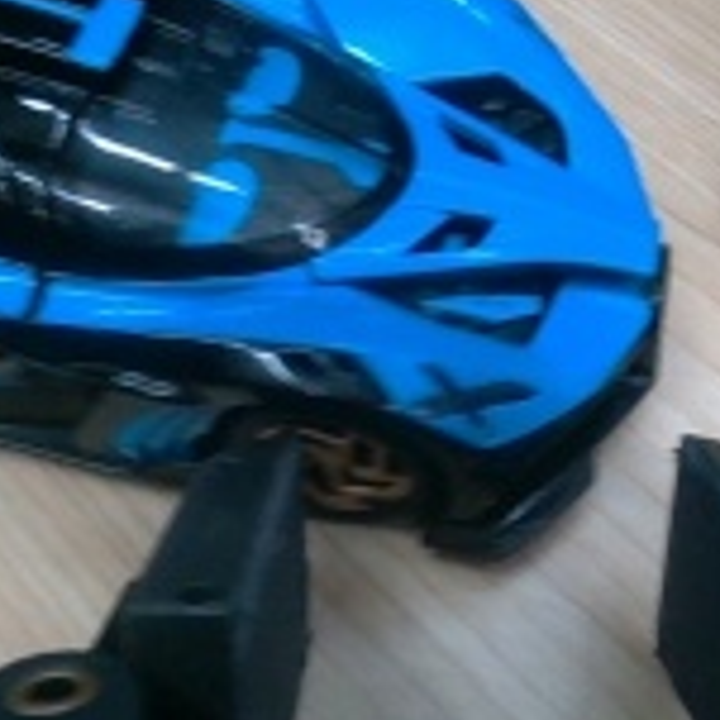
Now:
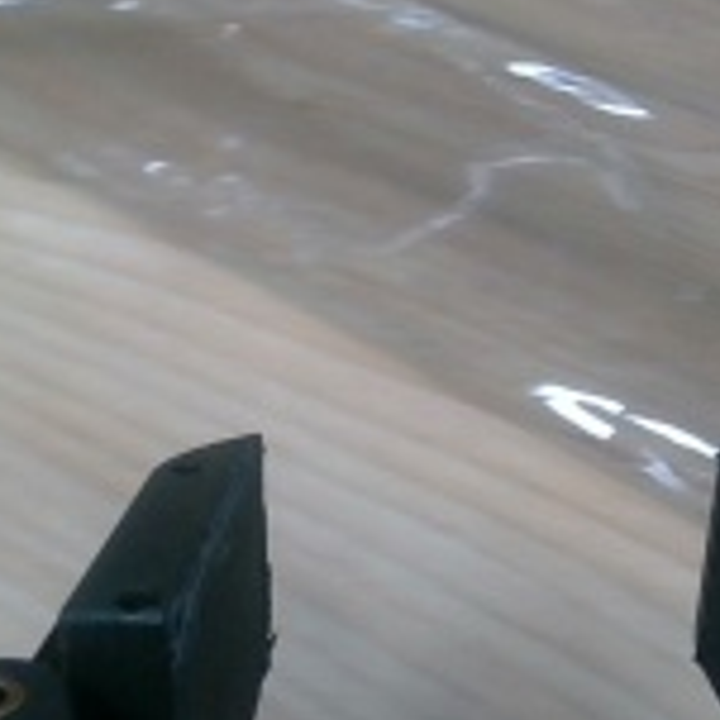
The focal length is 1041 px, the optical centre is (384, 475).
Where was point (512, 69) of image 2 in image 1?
out of view
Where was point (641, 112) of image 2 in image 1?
out of view
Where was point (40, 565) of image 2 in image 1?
out of view
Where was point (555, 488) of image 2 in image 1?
out of view
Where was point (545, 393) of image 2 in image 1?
out of view
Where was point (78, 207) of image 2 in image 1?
out of view
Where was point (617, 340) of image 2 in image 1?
out of view
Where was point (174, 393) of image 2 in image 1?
out of view
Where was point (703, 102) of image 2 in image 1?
out of view
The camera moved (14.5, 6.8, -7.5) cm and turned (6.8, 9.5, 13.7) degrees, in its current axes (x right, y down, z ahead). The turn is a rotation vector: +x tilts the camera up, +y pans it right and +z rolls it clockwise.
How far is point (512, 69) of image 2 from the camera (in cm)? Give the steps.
In image 1: out of view, so can't triangulate
Depth ≈ 24.2 cm
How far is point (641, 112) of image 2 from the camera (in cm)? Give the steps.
In image 1: out of view, so can't triangulate
Depth ≈ 23.4 cm
